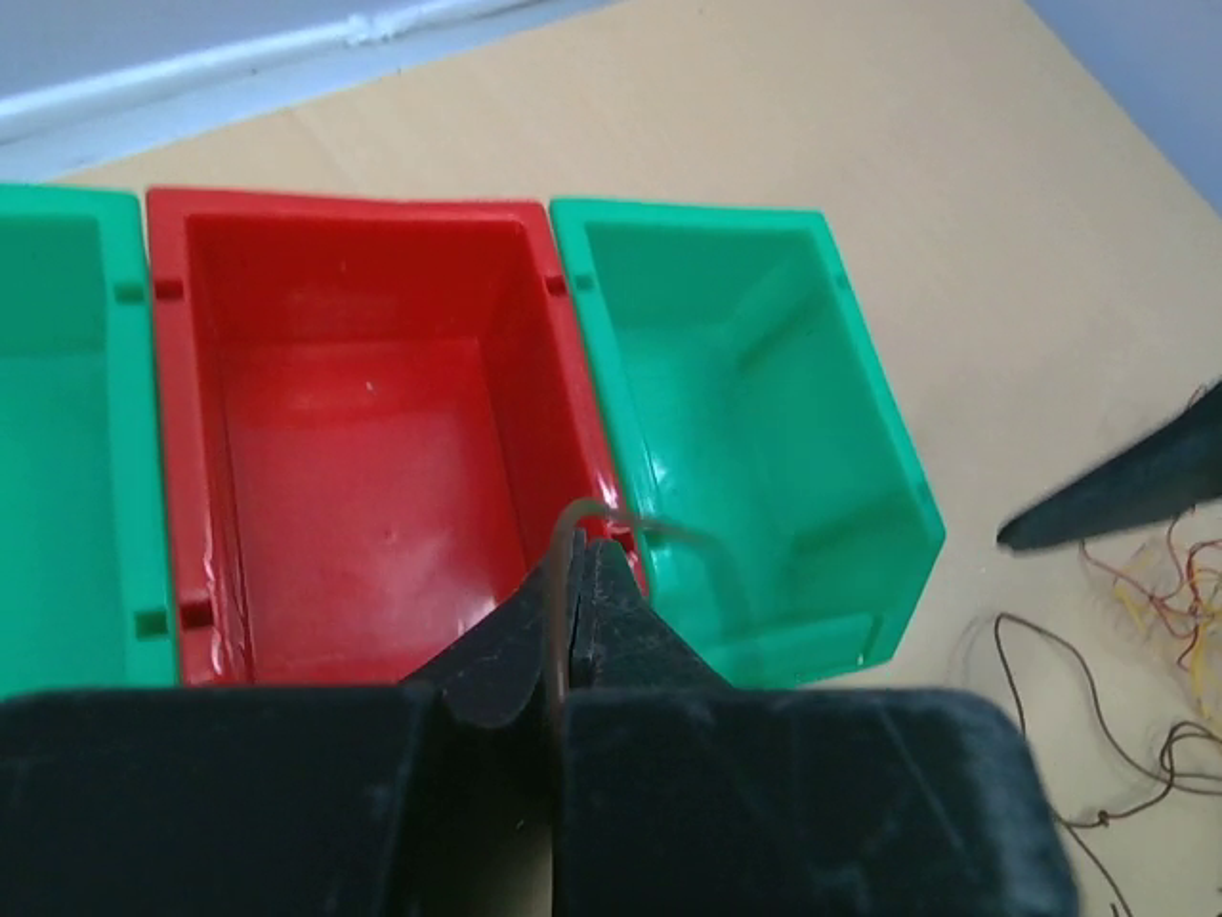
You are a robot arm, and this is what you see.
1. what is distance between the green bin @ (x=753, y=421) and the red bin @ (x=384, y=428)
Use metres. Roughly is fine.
0.16
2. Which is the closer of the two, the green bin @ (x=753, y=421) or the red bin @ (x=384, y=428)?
red bin
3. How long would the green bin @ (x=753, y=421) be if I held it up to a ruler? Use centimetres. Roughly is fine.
18
